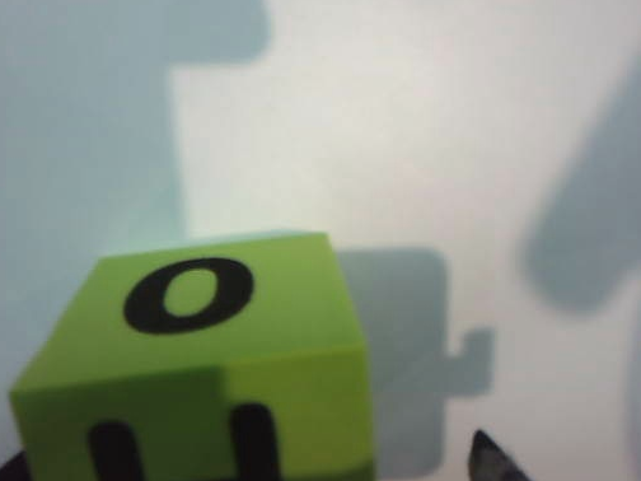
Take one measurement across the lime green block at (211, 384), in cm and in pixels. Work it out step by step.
Physical size ≈ 4.9 cm
Endpoints: (11, 394), (367, 377)
Size in the image = √((367 - 11)² + (394 - 377)²) = 356 px
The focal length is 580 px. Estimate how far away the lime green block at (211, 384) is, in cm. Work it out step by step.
Depth = focal length × physical size / size in the image = 580 × 4.9 / 356 = 8.0 cm
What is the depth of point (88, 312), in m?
0.100
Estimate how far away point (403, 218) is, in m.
0.130
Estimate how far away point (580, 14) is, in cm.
12.1
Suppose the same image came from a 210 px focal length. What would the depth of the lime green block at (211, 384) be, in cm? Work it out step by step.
Depth = focal length × physical size / size in the image = 210 × 4.9 / 356 = 2.9 cm
